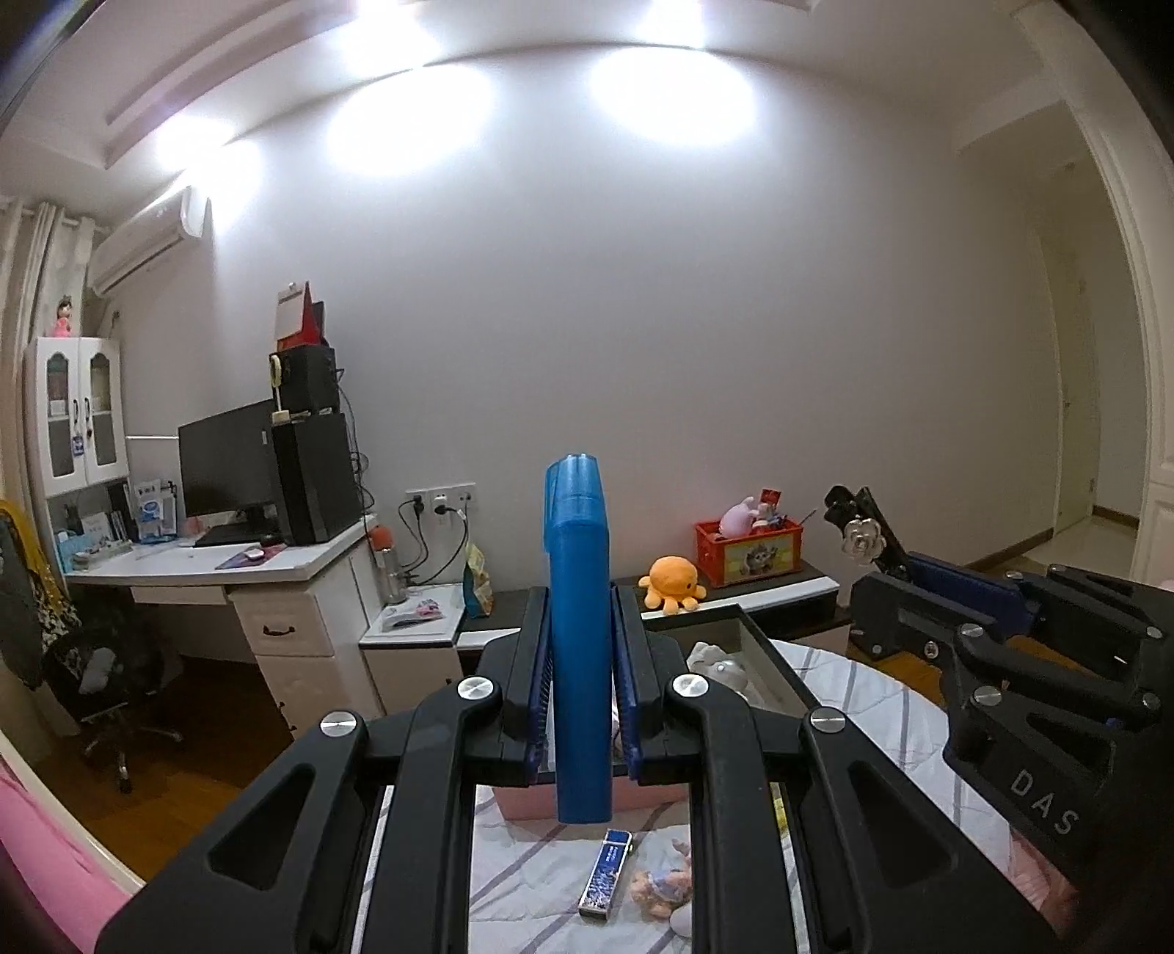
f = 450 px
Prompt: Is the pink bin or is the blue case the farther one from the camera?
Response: I'd go with the pink bin.

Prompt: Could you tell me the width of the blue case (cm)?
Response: Best guess: 1.4 cm.

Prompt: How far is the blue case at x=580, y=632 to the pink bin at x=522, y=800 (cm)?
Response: I'd say 28.6 cm.

